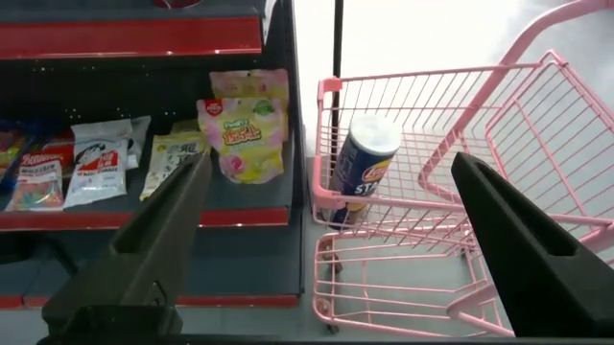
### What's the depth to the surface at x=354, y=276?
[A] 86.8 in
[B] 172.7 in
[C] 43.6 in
C

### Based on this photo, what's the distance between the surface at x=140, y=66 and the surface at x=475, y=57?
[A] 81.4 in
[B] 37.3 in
A

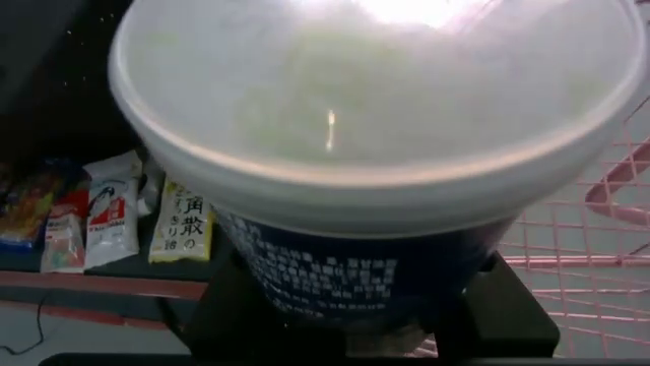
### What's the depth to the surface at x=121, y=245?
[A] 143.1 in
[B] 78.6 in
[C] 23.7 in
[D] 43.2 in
C

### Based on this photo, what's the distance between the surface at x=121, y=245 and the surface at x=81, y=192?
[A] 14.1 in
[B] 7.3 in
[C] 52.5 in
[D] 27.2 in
B

